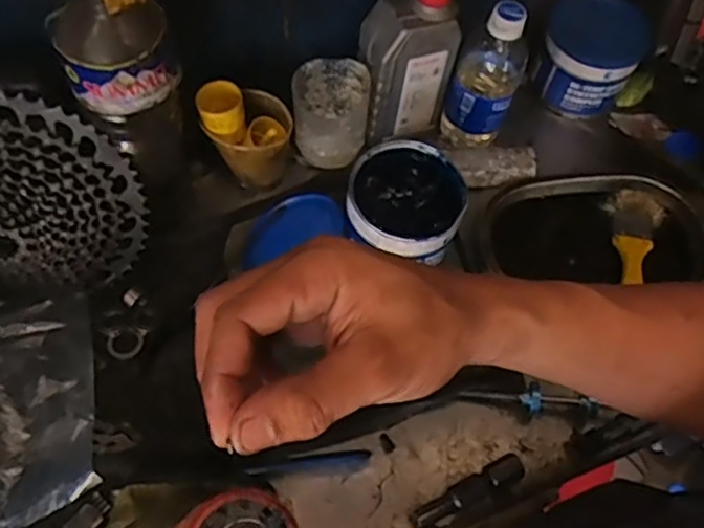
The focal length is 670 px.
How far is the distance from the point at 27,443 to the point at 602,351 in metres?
0.431

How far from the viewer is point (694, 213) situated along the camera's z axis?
26.17 inches

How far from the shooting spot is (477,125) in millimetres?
670

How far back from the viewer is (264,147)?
59.6 cm

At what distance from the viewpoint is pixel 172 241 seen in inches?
24.84

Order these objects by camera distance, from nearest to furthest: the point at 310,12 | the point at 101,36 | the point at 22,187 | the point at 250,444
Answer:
the point at 250,444
the point at 101,36
the point at 22,187
the point at 310,12

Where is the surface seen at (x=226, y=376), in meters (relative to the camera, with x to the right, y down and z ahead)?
(-0.049, 0.044, 0.261)

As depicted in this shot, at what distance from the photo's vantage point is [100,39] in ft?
1.484

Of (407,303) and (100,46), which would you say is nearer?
(407,303)

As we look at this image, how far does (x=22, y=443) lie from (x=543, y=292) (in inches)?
16.40

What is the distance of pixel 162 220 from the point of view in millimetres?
642

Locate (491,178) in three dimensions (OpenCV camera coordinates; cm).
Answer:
(13.9, -8.5, 67.1)

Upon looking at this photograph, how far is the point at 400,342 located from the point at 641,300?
0.150 metres

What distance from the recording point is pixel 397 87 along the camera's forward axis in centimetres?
62.8

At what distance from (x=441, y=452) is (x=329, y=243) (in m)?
0.321

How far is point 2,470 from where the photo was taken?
1.659 ft

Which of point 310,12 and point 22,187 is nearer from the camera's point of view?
point 22,187

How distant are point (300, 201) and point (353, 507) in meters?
0.275

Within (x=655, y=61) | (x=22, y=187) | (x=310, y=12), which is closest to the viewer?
(x=22, y=187)

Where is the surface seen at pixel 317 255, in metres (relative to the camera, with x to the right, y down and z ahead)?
(-0.014, -0.004, 0.272)

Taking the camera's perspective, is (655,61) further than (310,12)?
Yes

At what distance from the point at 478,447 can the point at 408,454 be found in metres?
0.058

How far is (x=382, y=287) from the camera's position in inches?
10.90
